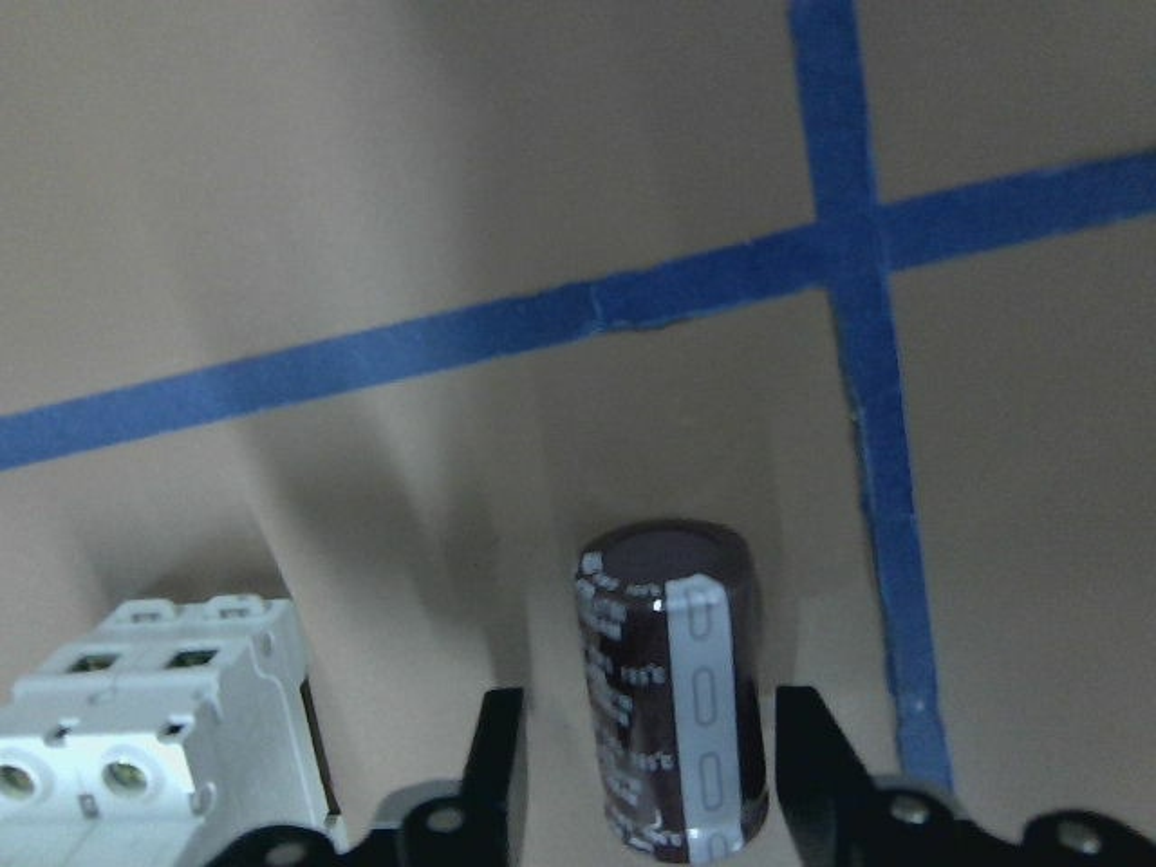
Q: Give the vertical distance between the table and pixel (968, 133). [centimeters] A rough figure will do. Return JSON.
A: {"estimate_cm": 0}
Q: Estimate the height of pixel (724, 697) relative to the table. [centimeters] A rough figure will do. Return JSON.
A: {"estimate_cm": 3}
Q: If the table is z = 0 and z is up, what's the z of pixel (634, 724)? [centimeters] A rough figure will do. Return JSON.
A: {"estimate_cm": 3}
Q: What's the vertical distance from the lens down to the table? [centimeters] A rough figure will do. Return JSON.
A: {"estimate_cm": 14}
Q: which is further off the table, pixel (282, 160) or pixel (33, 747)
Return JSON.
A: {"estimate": "pixel (33, 747)"}
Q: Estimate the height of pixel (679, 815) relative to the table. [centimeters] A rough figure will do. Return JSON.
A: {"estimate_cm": 3}
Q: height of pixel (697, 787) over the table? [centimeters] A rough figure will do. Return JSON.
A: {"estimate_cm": 3}
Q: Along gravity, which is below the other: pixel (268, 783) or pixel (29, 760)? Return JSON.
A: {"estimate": "pixel (268, 783)"}
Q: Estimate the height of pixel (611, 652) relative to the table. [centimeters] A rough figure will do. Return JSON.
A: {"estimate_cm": 3}
